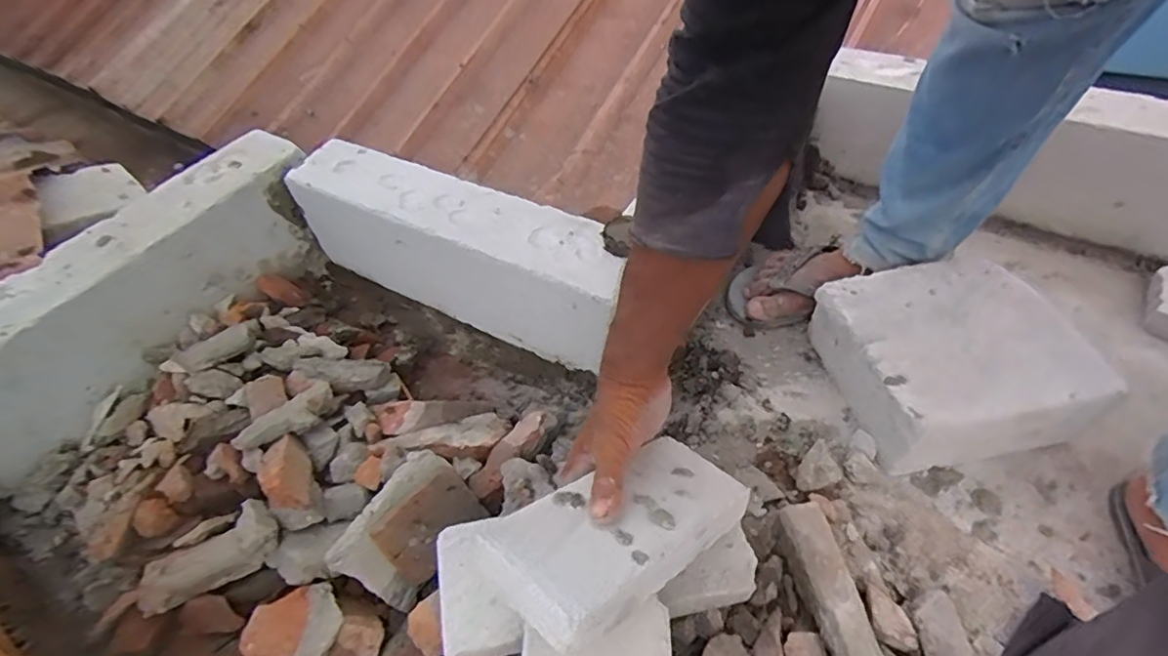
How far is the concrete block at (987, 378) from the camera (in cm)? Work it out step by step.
Endpoints: (808, 329), (1126, 388)
True size: about 35.2 cm
Apparent size = sqrt((1126 - 808)^2 + (388 - 329)^2) = 323 px
Focal length: about 570 px
Distance = focal length * true size / apparent size = 570 * 35.2 / 323 = 62.1 cm
